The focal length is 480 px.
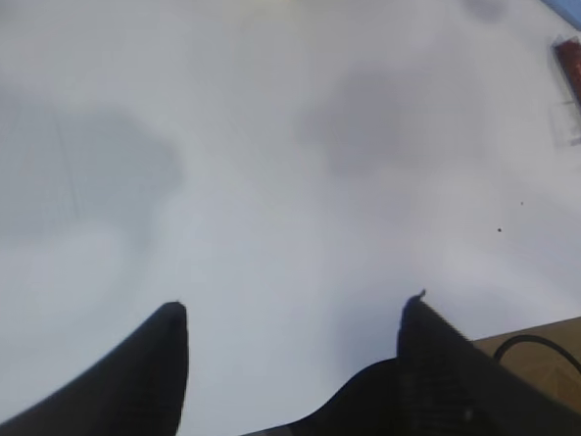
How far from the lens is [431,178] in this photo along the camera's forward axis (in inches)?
12.51

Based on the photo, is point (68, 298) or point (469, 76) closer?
point (68, 298)

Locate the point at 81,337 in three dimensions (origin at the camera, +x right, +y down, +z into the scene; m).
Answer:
(-0.119, 0.068, 0.277)

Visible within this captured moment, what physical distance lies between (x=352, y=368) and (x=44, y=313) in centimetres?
18.7

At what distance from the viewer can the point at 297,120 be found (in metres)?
0.30

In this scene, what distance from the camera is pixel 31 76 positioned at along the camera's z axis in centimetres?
26.2

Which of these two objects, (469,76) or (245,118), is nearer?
(245,118)

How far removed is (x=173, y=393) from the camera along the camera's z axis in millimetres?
107

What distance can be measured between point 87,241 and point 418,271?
0.675ft

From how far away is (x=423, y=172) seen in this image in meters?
0.32

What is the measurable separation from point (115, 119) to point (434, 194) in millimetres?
204

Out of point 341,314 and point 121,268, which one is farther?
point 341,314

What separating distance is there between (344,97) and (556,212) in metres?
0.17

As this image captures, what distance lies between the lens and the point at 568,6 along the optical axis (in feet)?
1.07

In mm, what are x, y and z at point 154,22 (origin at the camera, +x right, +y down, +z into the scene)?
(-78, -112, 274)

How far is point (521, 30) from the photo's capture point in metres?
0.33

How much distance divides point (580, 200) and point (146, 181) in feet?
0.96

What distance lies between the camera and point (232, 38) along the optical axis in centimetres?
28.4

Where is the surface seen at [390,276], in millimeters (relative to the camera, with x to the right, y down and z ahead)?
(65, 38, 315)

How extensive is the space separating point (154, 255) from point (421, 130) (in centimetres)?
18.6

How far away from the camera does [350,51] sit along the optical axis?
0.30 m
